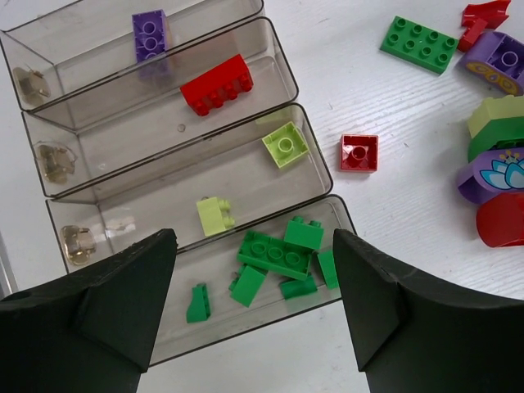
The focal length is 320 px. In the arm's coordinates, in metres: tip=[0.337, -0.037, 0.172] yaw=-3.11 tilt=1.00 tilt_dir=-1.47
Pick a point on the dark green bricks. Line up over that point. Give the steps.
Dark green bricks: pixel (274, 254)
Going straight down, the gripper lands at: (276, 236)
Offset right in the image ≈ -0.001 m
Offset up in the image ≈ -0.017 m
Image right, in the arm's axes = (cos(yaw), sin(yaw)) = (cos(-3.11), sin(-3.11)) = (-1.000, -0.032)
Image up, in the arm's axes = (-sin(yaw), cos(yaw)) = (0.032, -1.000)
Move = offset right * image right + offset up * image up = -0.001 * (-1.000, -0.032) + (-0.017) * (0.032, -1.000) = (0.000, 0.017) m
New position = tip + move = (0.337, -0.037) + (0.000, 0.017) = (0.337, -0.020) m
Length of the move = sqrt(0.000^2 + 0.017^2) = 0.017 m
Lined up to begin with (within 0.02 m)? 0.017 < 0.02, so yes
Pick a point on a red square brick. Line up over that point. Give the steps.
Red square brick: pixel (359, 152)
Going straight down, the gripper lands at: (276, 236)
Offset right in the image ≈ 0.077 m
Offset up in the image ≈ 0.074 m
Image right, in the arm's axes = (cos(yaw), sin(yaw)) = (cos(-3.11), sin(-3.11)) = (-1.000, -0.032)
Image up, in the arm's axes = (-sin(yaw), cos(yaw)) = (0.032, -1.000)
Move = offset right * image right + offset up * image up = 0.077 * (-1.000, -0.032) + 0.074 * (0.032, -1.000) = (-0.075, -0.076) m
New position = tip + move = (0.337, -0.037) + (-0.075, -0.076) = (0.262, -0.113) m
Length of the move = sqrt((-0.075)^2 + (-0.076)^2) = 0.107 m
Lined up to begin with (within 0.02 m)? 0.107 >= 0.02, so no
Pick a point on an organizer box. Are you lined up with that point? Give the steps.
Organizer box: pixel (315, 155)
Going straight down, the gripper lands at: (276, 236)
Offset right in the image ≈ 0.038 m
Offset up in the image ≈ 0.076 m
Image right, in the arm's axes = (cos(yaw), sin(yaw)) = (cos(-3.11), sin(-3.11)) = (-1.000, -0.032)
Image up, in the arm's axes = (-sin(yaw), cos(yaw)) = (0.032, -1.000)
Move = offset right * image right + offset up * image up = 0.038 * (-1.000, -0.032) + 0.076 * (0.032, -1.000) = (-0.036, -0.077) m
New position = tip + move = (0.337, -0.037) + (-0.036, -0.077) = (0.301, -0.114) m
Length of the move = sqrt((-0.036)^2 + (-0.077)^2) = 0.085 m
Lined up (within 0.02 m)? 0.085 >= 0.02, so no
